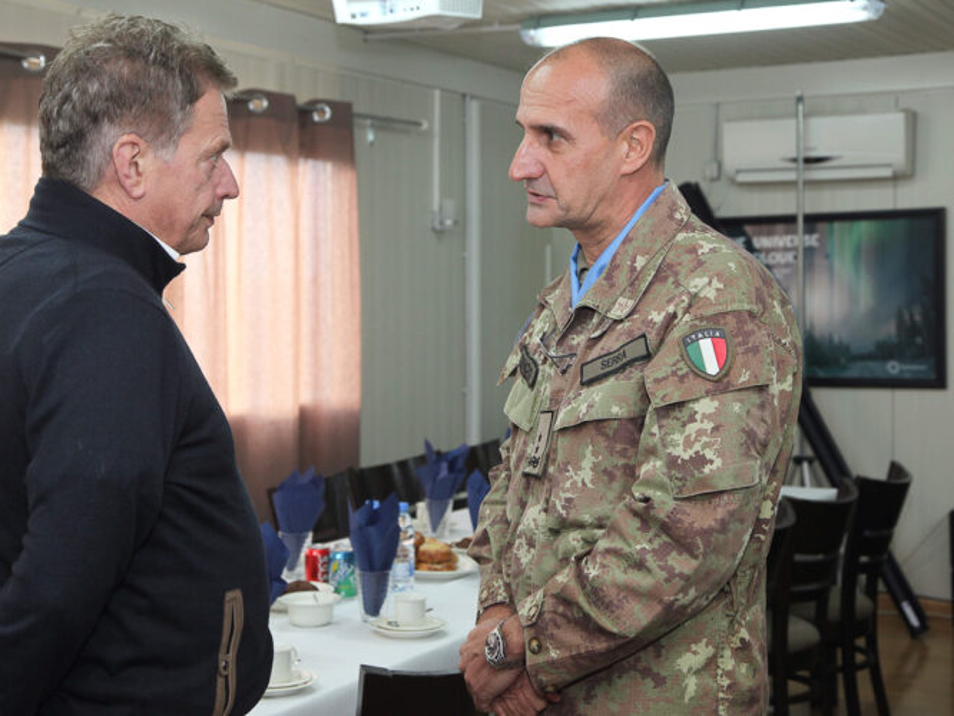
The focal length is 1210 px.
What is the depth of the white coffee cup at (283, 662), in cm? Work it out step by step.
Opposite edges: (286, 643), (280, 686)
Real size ~ 8.0 cm
Size in the image = sqrt((286 - 280)**2 + (686 - 643)**2) = 43 px
Distance from the camera = focal length * real size / size in the image = 1210 * 8.0 / 43 = 225.1 cm
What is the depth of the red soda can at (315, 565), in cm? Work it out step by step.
Opposite edges: (317, 547), (317, 582)
Real size ~ 8.8 cm
Size in the image = 582 - 547 = 35 px
Distance from the camera = focal length * real size / size in the image = 1210 * 8.8 / 35 = 304.2 cm
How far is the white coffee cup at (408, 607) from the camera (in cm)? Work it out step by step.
Opposite edges: (410, 591), (410, 628)
Real size ~ 8.2 cm
Size in the image = 628 - 591 = 37 px
Distance from the camera = focal length * real size / size in the image = 1210 * 8.2 / 37 = 268.2 cm
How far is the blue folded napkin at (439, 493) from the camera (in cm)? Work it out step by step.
Opposite edges: (457, 446), (434, 535)
Real size ~ 29.6 cm
Size in the image = sqrt((457 - 434)**2 + (535 - 446)**2) = 92 px
Distance from the camera = focal length * real size / size in the image = 1210 * 29.6 / 92 = 389.3 cm
